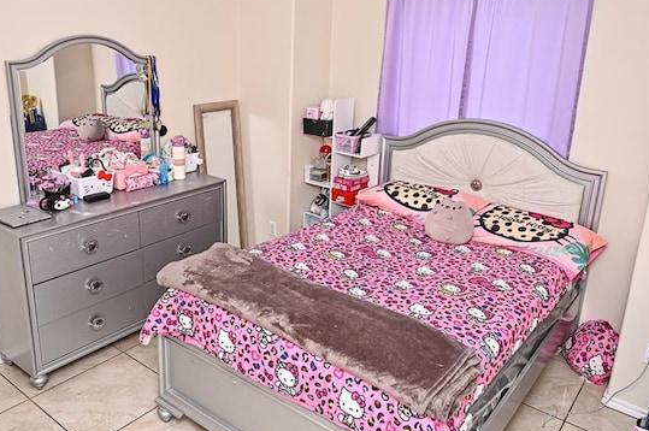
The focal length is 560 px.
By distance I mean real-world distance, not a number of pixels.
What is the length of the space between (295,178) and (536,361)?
203cm

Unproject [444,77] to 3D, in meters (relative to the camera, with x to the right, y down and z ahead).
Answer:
(0.76, -0.87, 3.53)

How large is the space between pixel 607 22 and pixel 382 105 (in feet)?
4.66

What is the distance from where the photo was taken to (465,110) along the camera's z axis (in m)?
3.50

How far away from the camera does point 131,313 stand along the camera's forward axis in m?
3.12

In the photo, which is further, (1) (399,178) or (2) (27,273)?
(1) (399,178)

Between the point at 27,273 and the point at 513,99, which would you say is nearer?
the point at 27,273

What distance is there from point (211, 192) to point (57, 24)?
1.23 m

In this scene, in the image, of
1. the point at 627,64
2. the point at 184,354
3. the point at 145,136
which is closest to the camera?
the point at 184,354

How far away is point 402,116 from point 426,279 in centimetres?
150

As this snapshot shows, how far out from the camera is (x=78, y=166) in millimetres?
3061

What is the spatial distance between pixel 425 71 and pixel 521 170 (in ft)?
2.91

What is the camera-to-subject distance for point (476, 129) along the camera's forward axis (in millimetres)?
3415

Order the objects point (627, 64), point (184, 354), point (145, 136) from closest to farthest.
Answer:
point (184, 354), point (627, 64), point (145, 136)

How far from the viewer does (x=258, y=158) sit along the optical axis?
412 centimetres

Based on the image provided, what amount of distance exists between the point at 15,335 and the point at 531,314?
2.45 metres

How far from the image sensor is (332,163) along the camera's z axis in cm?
390

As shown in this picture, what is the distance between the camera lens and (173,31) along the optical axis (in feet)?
11.5

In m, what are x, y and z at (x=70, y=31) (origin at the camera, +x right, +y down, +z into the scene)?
(-1.35, -0.98, 2.92)

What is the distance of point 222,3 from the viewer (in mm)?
3750

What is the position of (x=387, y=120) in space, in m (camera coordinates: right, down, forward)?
(0.43, -0.65, 3.84)

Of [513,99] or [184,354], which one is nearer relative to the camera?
[184,354]

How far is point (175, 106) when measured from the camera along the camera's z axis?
364 cm
